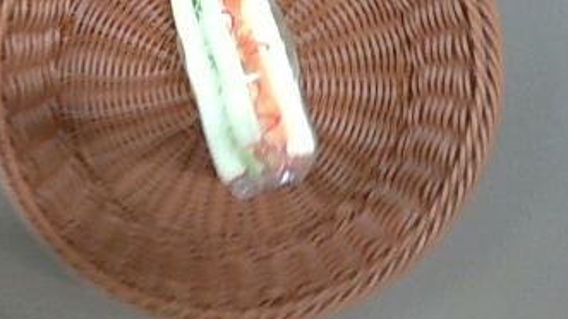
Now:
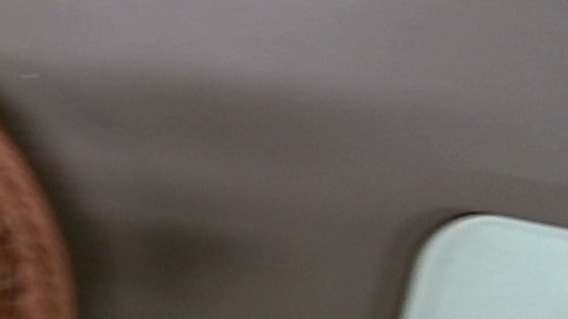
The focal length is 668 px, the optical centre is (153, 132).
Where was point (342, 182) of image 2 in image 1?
out of view
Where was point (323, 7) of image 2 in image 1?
out of view
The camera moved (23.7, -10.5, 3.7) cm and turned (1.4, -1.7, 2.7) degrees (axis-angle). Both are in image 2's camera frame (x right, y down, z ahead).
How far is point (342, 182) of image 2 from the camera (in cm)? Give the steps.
In image 1: out of view, so can't triangulate
Estimated depth ≈ 35.4 cm
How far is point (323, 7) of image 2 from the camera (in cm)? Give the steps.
In image 1: out of view, so can't triangulate
Estimated depth ≈ 33.9 cm
